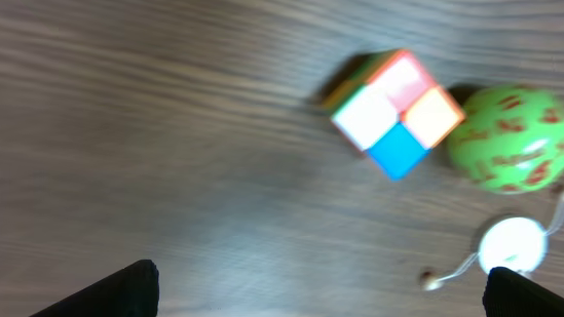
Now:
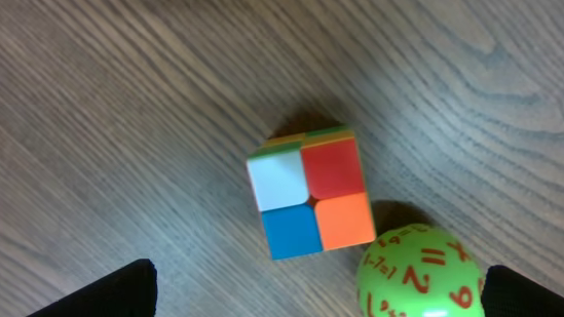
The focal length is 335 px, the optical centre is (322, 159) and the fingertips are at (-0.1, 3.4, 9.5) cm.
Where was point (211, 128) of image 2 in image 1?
[271, 123]
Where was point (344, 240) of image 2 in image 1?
[439, 132]
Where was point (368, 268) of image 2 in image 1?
[464, 145]
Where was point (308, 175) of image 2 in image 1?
[386, 99]
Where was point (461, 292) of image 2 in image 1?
[546, 113]
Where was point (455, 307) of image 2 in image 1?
[548, 126]
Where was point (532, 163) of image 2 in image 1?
out of view
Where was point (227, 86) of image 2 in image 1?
[263, 82]
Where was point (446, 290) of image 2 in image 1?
[534, 119]
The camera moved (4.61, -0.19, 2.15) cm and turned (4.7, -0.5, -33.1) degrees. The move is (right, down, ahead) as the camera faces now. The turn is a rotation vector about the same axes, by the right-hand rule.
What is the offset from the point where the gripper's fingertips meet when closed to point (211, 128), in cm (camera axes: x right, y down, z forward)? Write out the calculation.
Match in image 1: (271, 123)
Lens distortion: small
Corrected for the turn = (271, 123) rotated by (-4.7, 0.5, 33.1) degrees = (294, 128)
Shift in x = 294 − 211 = 83 px
Pixels from centre = 294 − 322 = -28 px
Depth = (focal length × move right − pixels from centre × move ahead) ÷ shift = (335 × 4.61 − (-28) × 2.15) ÷ 83 = (1544.35 − (-60.2)) ÷ 83 = 1604.55 ÷ 83 = 19.3 cm
Right of the camera = (x − centre x) × depth ÷ focal length = (211 − 322) × 19.3 ÷ 335 = -6.4 cm
Down from the camera = (y − centre y) × depth ÷ focal length = (128 − 159) × 19.3 ÷ 335 = -1.8 cm
From the fingertips = (right, down, depth) − fingertips = (-6.4, -1.8, 19.3) − (-0.1, 3.4, 9.5) = (-6.3, -5.2, 9.8) cm
If I closed now, would that point be between the fingertips? no
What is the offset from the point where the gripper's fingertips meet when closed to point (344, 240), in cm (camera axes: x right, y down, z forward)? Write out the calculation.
Match in image 1: (439, 132)
Lens distortion: small
Corrected for the turn = (439, 132) rotated by (-4.7, 0.5, 33.1) degrees = (431, 228)
Shift in x = 431 − 344 = 87 px
Pixels from centre = 431 − 322 = 109 px
Depth = (focal length × move right − pixels from centre × move ahead) ÷ shift = (335 × 4.61 − 109 × 2.15) ÷ 87 = (1544.35 − 234.35) ÷ 87 = 1310 ÷ 87 = 15.1 cm
Right of the camera = (x − centre x) × depth ÷ focal length = (344 − 322) × 15.1 ÷ 335 = 1.0 cm
Down from the camera = (y − centre y) × depth ÷ focal length = (240 − 159) × 15.1 ÷ 335 = 3.7 cm
From the fingertips = (right, down, depth) − fingertips = (1.0, 3.7, 15.1) − (-0.1, 3.4, 9.5) = (1.1, 0.3, 5.6) cm
If I closed now, would that point be between the fingertips? no
